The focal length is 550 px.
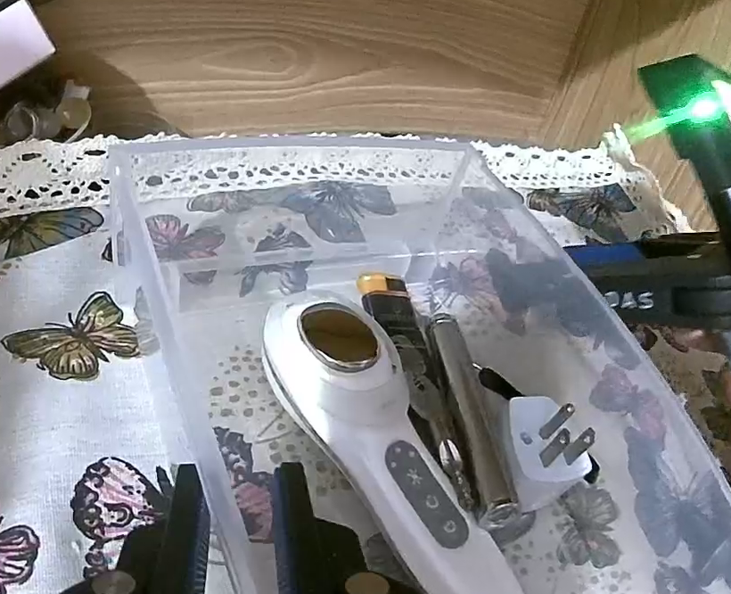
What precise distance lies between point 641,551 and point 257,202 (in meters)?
0.227

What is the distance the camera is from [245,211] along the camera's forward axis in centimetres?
21.9

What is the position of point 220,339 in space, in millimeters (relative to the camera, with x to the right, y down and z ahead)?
(-59, 17, 219)

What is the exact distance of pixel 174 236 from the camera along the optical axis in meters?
0.213

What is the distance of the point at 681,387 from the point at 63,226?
358 millimetres

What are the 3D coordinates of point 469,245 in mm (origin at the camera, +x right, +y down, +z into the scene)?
(50, -25, 260)

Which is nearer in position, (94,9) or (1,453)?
(1,453)

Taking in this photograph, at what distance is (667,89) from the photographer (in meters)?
0.178

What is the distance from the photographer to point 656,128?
0.394m

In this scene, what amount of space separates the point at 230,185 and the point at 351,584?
164 mm

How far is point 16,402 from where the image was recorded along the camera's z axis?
0.165m

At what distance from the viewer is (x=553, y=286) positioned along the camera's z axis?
215 millimetres

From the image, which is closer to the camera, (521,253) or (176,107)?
(521,253)

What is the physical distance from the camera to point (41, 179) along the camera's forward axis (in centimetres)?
21.5

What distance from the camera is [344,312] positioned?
0.197 meters

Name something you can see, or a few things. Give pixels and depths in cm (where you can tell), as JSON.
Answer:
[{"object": "clear plastic bin", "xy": [291, 151]}, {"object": "white plug adapter", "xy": [549, 445], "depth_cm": 19.2}, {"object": "black tube", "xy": [389, 311]}, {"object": "metal cylinder", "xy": [469, 418], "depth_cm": 19.8}]

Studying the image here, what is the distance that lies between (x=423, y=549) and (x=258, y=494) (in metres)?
0.059

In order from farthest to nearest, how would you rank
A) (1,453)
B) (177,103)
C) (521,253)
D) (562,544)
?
(177,103)
(521,253)
(562,544)
(1,453)
